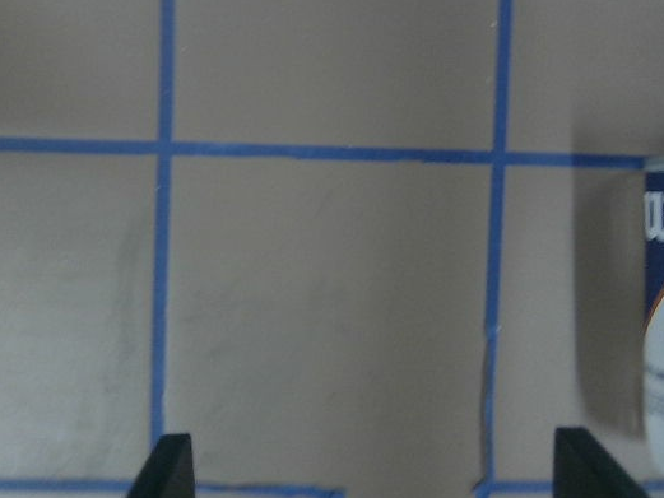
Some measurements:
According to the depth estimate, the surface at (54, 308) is 0.415m from the camera.
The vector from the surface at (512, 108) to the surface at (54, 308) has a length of 0.355m.
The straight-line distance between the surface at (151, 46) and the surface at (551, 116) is 0.288m.
